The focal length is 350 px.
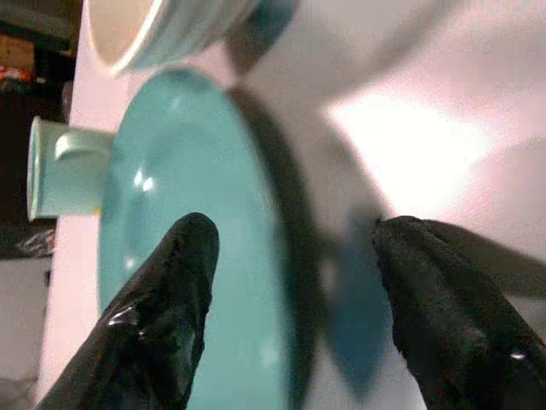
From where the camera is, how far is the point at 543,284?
0.076 metres

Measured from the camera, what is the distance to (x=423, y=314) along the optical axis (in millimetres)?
72

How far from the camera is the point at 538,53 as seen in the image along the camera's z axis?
0.254ft

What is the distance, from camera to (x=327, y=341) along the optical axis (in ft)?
0.379

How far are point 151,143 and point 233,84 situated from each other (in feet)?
0.288

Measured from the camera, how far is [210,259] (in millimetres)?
91

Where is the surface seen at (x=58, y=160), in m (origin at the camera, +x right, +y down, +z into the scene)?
(-0.166, -0.032, 0.265)

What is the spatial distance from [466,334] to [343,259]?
5.6cm

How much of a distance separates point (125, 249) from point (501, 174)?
25.3 cm

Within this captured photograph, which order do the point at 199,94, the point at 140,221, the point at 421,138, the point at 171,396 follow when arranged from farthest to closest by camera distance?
the point at 140,221 > the point at 199,94 > the point at 421,138 > the point at 171,396

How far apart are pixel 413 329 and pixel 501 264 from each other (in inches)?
1.08

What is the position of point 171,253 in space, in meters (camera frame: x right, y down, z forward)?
(-0.023, 0.011, 0.076)

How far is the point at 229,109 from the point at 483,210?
3.96 inches

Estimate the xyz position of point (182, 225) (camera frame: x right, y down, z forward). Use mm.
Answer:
(-23, 6, 87)

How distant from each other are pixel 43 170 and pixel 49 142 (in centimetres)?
2.4

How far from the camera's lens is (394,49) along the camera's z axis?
10.5 cm

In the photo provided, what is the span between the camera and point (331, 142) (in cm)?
12.4

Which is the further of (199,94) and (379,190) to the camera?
(199,94)

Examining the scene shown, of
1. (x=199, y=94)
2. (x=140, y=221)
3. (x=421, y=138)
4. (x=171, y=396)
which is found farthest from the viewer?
(x=140, y=221)

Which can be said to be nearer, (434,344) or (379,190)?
(434,344)

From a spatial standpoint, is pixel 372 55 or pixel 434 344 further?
pixel 372 55

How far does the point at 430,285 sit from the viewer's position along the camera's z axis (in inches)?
2.76

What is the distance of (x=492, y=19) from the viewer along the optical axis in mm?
84
